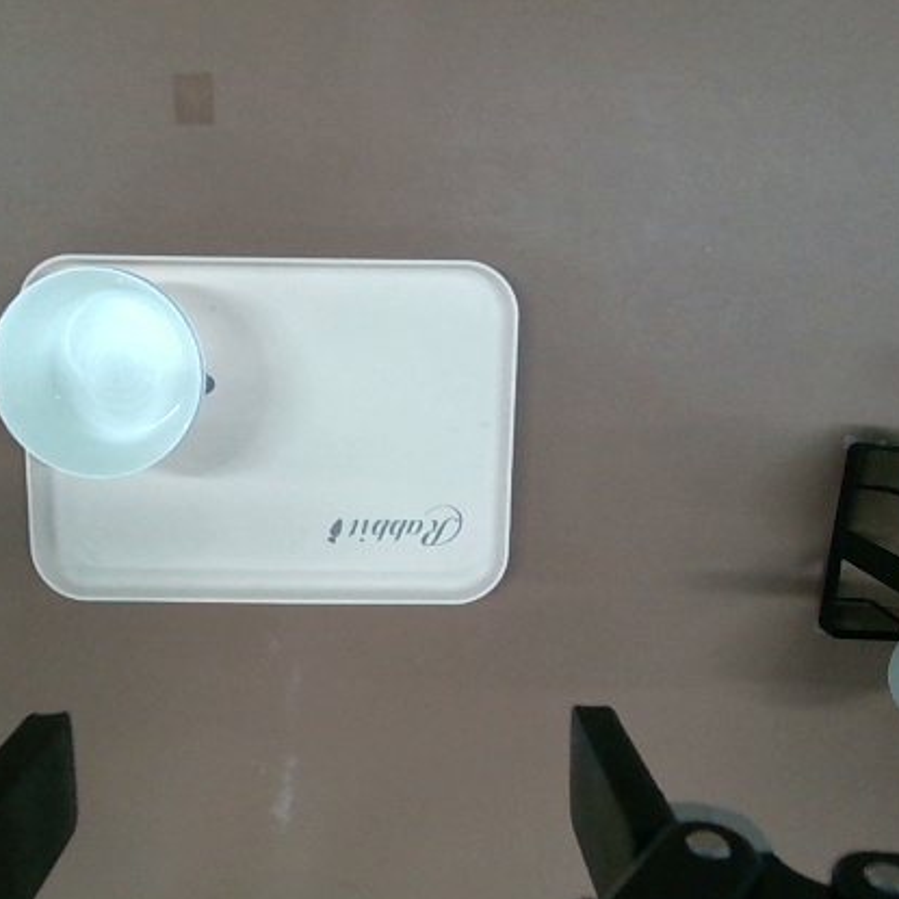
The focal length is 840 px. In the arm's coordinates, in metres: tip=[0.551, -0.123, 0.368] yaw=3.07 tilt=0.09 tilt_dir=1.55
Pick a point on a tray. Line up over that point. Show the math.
Tray: at (330, 421)
Where the gripper would land: (360, 401)
Error right in the picture ≈ -0.019 m
Error up in the picture ≈ -0.012 m
Picture right, in the arm's axes = (cos(yaw), sin(yaw)) = (cos(3.07), sin(3.07)) = (-0.997, 0.072)
Picture up, in the arm's axes = (-sin(yaw), cos(yaw)) = (-0.072, -0.997)
Move = error right × picture right + error up × picture up = -0.019 × (-0.997, 0.072) + (-0.012) × (-0.072, -0.997) = (0.020, 0.011) m
Goal = tip + move = (0.551, -0.123) + (0.020, 0.011) = (0.571, -0.112) m
Length of the move = √(0.020² + 0.011²) = 0.023 m
Lined up before the move (within 0.02 m)? 0.023 ≥ 0.02, so no
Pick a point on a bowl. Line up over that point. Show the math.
Bowl: at (98, 367)
Where the gripper would land: (360, 401)
Error right in the picture ≈ -0.158 m
Error up in the picture ≈ 0.027 m
Picture right, in the arm's axes = (cos(yaw), sin(yaw)) = (cos(3.07), sin(3.07)) = (-0.997, 0.072)
Picture up, in the arm's axes = (-sin(yaw), cos(yaw)) = (-0.072, -0.997)
Move = error right × picture right + error up × picture up = -0.158 × (-0.997, 0.072) + 0.027 × (-0.072, -0.997) = (0.156, -0.038) m
Goal = tip + move = (0.551, -0.123) + (0.156, -0.038) = (0.707, -0.161) m
Length of the move = √(0.156² + (-0.038)²) = 0.161 m
Lined up before the move (within 0.02 m)? 0.161 ≥ 0.02, so no
